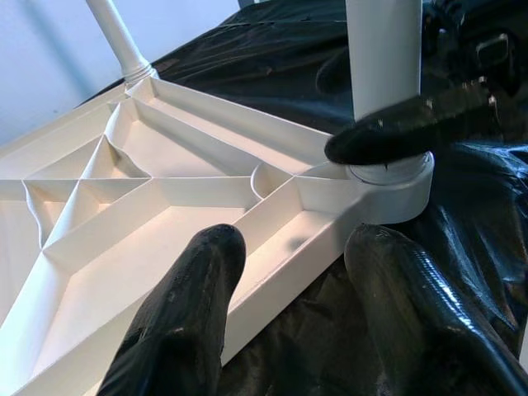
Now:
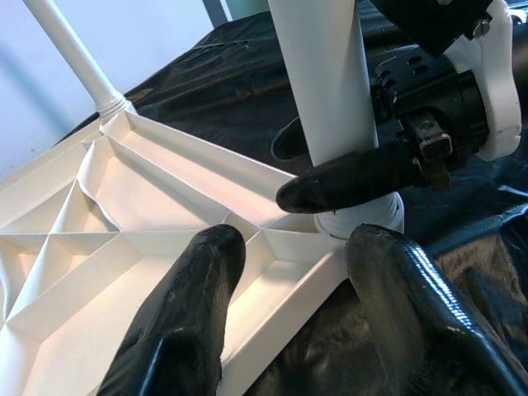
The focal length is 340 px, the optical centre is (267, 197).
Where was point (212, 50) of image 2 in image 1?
[238, 29]
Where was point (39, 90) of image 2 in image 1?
[66, 53]
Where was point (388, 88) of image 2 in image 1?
moved
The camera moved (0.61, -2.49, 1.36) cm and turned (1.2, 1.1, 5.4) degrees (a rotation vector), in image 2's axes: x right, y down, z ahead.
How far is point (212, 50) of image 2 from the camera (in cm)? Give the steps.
In image 1: (238, 29)
Lens distortion: small
With the camera's turn undone = (238, 29) rotated by (-1.2, -1.1, -5.4) degrees = (217, 41)
Shift in y = 41 - 50 = -9 px, too small to triangulate
Depth by eye ≈ 65.0 cm
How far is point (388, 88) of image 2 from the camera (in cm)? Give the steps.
In image 1: it moved, so can't triangulate
Depth by eye ≈ 15.0 cm
